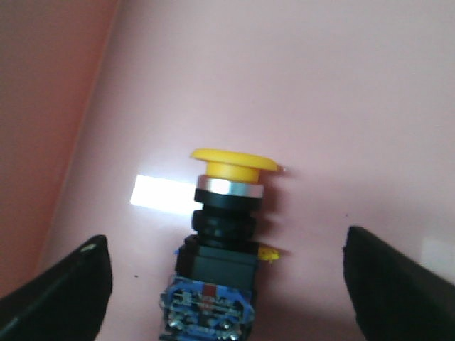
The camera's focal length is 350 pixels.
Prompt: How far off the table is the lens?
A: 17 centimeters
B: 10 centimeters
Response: A

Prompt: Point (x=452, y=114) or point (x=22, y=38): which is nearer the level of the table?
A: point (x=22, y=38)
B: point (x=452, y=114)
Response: B

